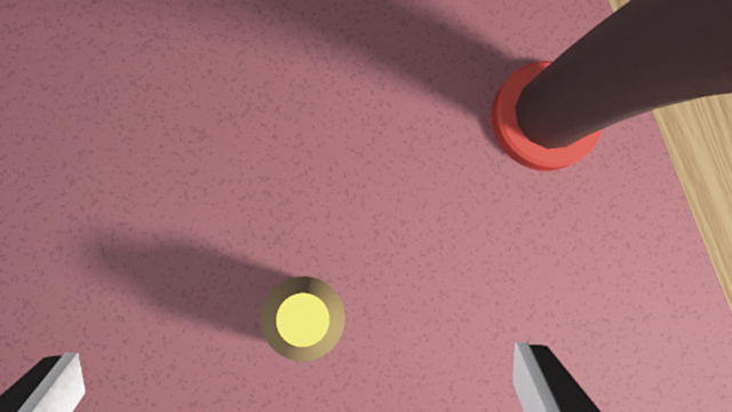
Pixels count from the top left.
(1) In this image, is the bottle @ (302, 318) over 220 mm away from the camera? Yes or no?
Solution: Yes.
(2) Could you tell me how far apart the bottle @ (302, 318) and point (55, 291) really are? Answer in a sentence.
Solution: The distance from the bottle @ (302, 318) to point (55, 291) is 235 mm.
(3) Could you estimate how far point (655, 307) is from the camera? Answer in a sentence.
Solution: Point (655, 307) appears at a camera distance of 549 mm.
